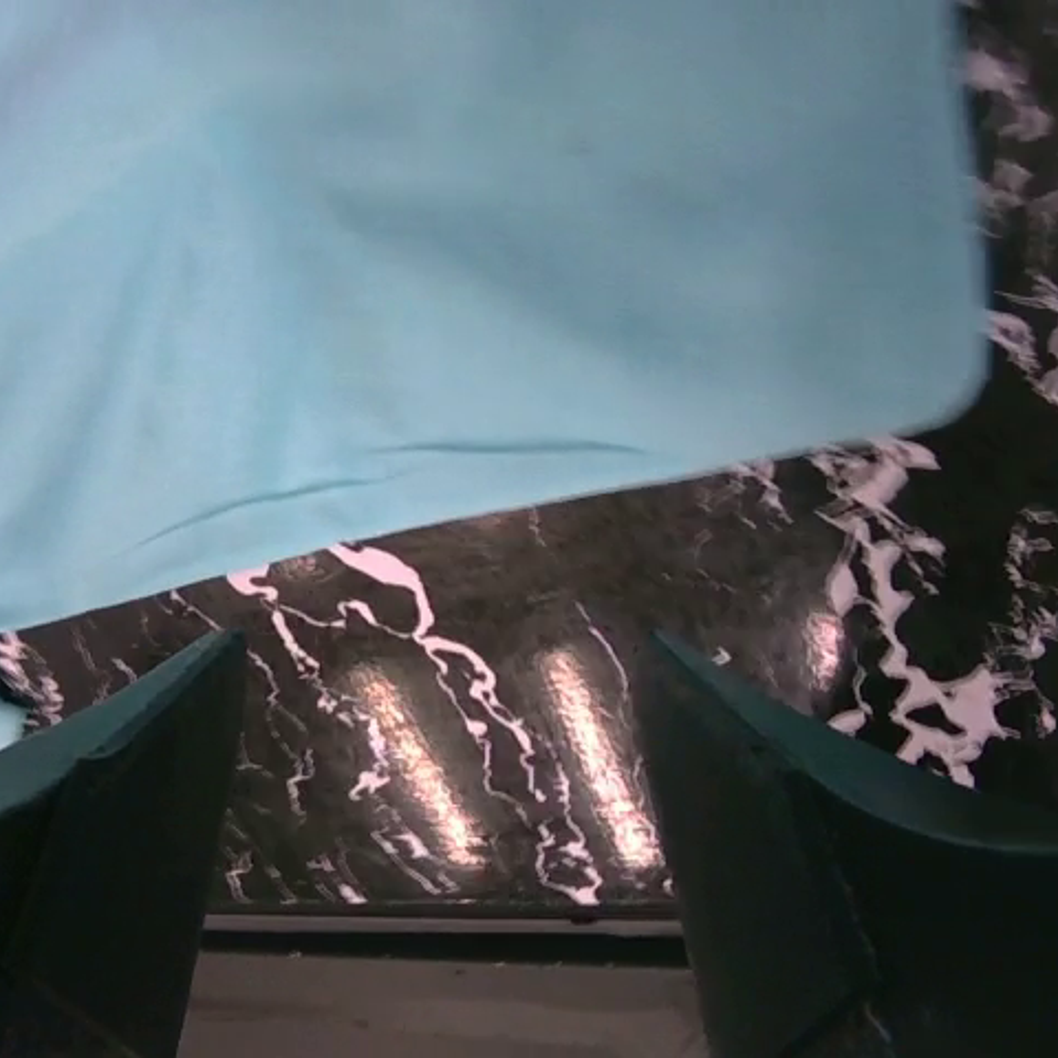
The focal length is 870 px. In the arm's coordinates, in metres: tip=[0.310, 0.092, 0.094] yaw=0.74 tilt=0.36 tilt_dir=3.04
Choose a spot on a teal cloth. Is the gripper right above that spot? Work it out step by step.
Teal cloth: at (133, 298)
Going straight down, the gripper lands at: (525, 424)
Offset right in the image ≈ -0.104 m
Offset up in the image ≈ 0.026 m
Image right, in the arm's axes = (cos(yaw), sin(yaw)) = (cos(0.74), sin(0.74)) = (0.738, 0.674)
Image up, in the arm's axes = (-sin(yaw), cos(yaw)) = (-0.674, 0.738)
Move = offset right × image right + offset up × image up = -0.104 × (0.738, 0.674) + 0.026 × (-0.674, 0.738) = (-0.094, -0.051) m
Target = tip + move = (0.310, 0.092) + (-0.094, -0.051) = (0.216, 0.041) m
Distance to move = √((-0.094)² + (-0.051)²) = 0.107 m
Lined up (within 0.02 m)? 0.107 ≥ 0.02, so no
